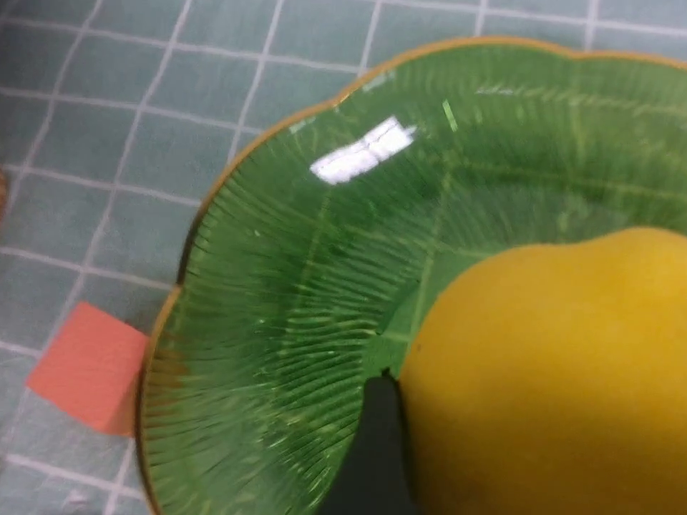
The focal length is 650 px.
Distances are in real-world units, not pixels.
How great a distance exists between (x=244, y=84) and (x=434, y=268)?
13.5cm

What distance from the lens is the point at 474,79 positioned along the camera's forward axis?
0.261 meters

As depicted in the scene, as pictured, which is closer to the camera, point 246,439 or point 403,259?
point 246,439

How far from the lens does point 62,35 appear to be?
350 millimetres

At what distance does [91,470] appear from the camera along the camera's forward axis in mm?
254

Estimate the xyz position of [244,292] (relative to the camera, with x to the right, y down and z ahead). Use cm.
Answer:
(-3.9, 1.4, 25.4)

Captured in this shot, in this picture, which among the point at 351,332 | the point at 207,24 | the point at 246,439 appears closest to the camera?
the point at 246,439

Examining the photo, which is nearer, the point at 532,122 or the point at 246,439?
the point at 246,439

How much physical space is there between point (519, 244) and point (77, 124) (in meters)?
0.222

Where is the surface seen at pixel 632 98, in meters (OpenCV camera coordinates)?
(0.111, -0.061, 0.256)

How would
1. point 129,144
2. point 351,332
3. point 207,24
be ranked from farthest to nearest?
point 207,24
point 129,144
point 351,332

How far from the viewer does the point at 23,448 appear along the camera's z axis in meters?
0.261

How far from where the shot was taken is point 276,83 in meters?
0.317

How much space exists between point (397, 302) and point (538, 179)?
0.078 m

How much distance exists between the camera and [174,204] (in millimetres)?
299

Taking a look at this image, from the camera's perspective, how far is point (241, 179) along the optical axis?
25.4 centimetres

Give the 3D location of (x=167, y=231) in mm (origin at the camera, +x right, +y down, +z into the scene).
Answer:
(-80, -12, 293)

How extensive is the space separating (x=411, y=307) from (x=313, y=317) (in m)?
0.040

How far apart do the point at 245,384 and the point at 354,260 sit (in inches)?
2.69

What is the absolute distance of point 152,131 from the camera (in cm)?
31.9

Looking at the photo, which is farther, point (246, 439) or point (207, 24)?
point (207, 24)

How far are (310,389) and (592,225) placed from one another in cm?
13.2

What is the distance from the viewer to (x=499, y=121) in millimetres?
268
